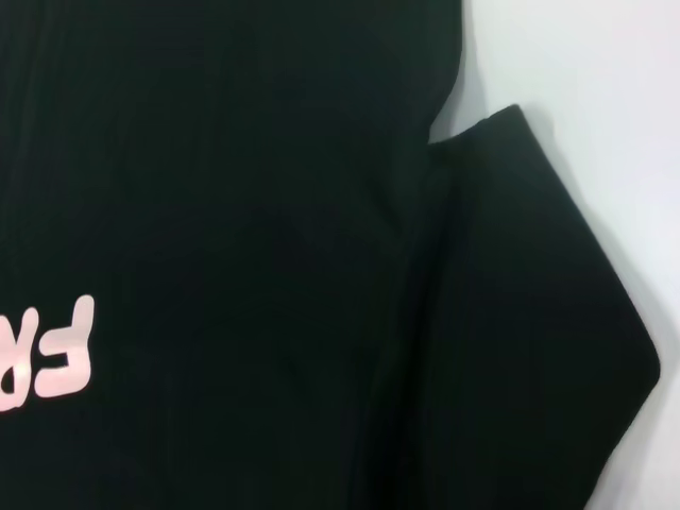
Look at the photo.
> Need the camera-distance difference: the point at [91, 367] minus the point at [375, 426].
a) 28.0 centimetres
b) 14.1 centimetres
c) 7.1 centimetres
d) 3.5 centimetres
c
> Need the camera-distance difference: the point at [71, 359] minus the point at [607, 167].
a) 12.3 centimetres
b) 29.0 centimetres
c) 8.0 centimetres
d) 18.9 centimetres
c
> Tell me the distance from the camera to the point at [337, 190].
a) 27.6 centimetres
b) 45.6 centimetres
a
